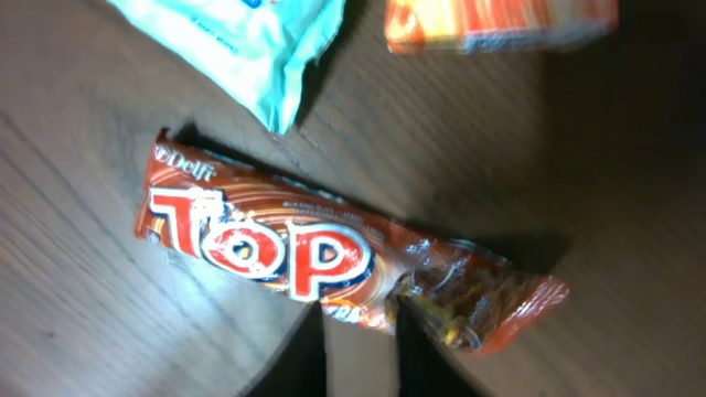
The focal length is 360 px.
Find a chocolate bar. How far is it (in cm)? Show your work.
Position in the image: (265, 248)
Edge pixels: (146, 184), (524, 326)
Size in pixels = sqrt((524 - 146)^2 + (326 - 184)^2) = 404 px
Physical size ≈ 16.0 cm
Distance from the camera = focal length * physical size / size in pixels = 360 * 16.0 / 404 = 14.3 cm
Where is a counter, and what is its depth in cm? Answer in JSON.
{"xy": [89, 330], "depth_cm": 17.4}
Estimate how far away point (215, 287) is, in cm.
16.5
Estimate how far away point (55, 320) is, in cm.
17.5
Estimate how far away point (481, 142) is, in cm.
14.6
